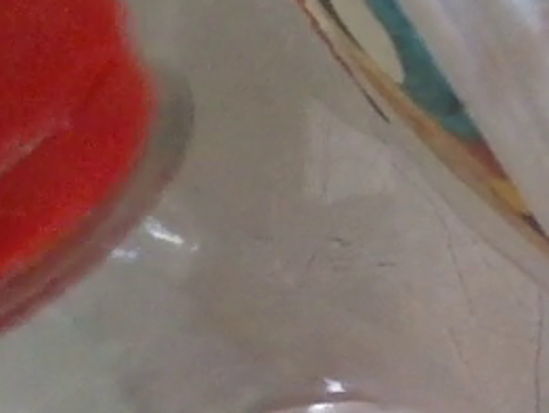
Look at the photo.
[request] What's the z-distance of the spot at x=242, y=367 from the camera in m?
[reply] 0.110 m
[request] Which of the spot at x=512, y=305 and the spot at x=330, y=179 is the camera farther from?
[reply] the spot at x=512, y=305
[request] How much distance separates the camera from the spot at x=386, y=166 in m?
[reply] 0.104 m
